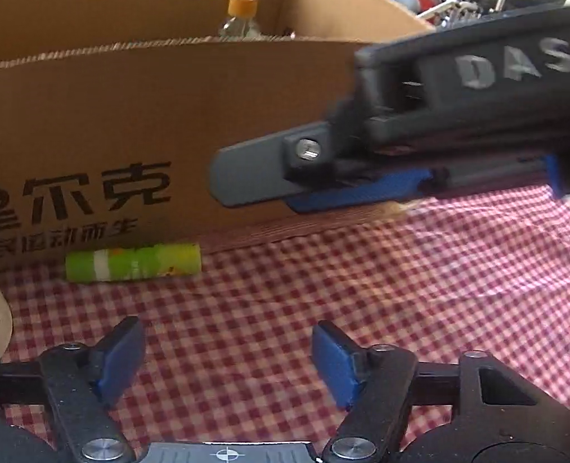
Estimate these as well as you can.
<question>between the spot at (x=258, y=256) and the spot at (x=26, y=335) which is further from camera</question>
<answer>The spot at (x=258, y=256).</answer>
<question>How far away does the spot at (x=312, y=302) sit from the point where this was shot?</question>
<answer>Approx. 20 cm.</answer>
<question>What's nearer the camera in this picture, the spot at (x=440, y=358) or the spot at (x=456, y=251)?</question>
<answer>The spot at (x=440, y=358).</answer>
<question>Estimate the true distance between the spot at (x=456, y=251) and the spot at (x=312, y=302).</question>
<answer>Approx. 11 cm.</answer>
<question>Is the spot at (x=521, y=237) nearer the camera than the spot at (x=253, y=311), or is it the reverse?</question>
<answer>The spot at (x=253, y=311).</answer>
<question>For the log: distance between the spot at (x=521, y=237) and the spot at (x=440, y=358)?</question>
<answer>Approx. 13 cm.</answer>
